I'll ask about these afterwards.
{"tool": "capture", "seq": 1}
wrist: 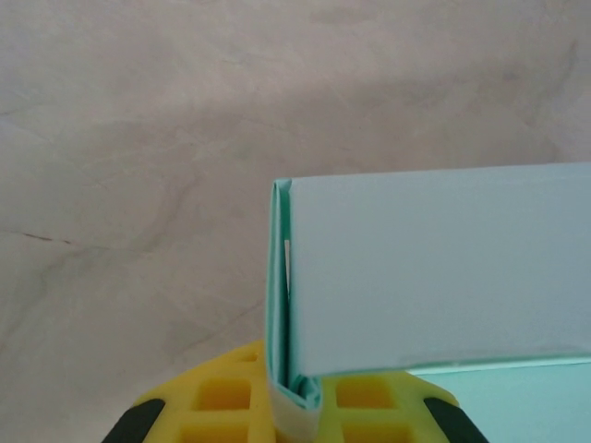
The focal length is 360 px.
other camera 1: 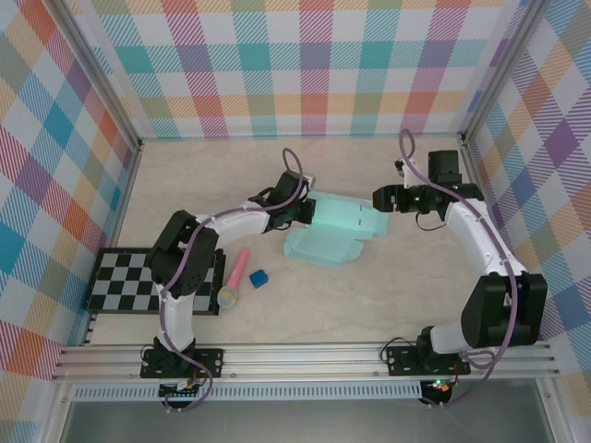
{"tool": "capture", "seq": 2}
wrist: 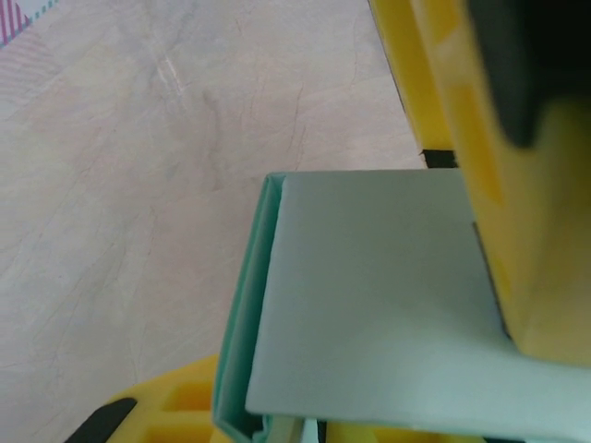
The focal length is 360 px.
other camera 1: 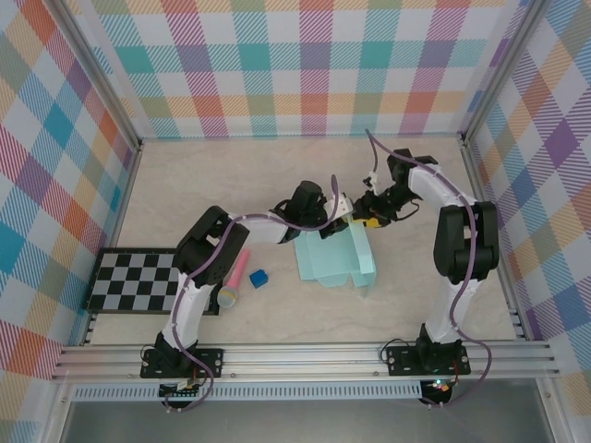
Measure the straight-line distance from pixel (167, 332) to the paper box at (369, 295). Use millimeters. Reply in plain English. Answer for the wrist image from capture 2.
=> They're about 132 mm apart.
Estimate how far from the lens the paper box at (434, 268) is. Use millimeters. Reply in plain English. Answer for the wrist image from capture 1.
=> Its depth is about 52 mm.
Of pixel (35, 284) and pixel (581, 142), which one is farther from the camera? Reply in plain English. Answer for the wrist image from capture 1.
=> Pixel (581, 142) lies farther out.
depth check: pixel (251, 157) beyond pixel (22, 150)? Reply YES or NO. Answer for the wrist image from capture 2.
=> NO
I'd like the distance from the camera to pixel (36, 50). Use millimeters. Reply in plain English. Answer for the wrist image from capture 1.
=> The depth is 167 mm.
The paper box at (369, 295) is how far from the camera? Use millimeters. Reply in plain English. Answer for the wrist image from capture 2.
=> 49 mm.
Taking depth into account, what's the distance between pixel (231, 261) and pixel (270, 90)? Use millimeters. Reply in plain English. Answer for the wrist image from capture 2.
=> roughly 130 mm
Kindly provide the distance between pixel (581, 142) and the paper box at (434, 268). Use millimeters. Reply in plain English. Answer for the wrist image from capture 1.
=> approx 249 mm
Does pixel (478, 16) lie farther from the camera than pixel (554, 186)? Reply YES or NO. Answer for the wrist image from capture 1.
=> YES
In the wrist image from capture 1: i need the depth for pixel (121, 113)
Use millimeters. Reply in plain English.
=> About 167 mm from the camera.
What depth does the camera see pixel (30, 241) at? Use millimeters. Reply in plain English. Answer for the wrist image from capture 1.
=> Depth: 145 mm.
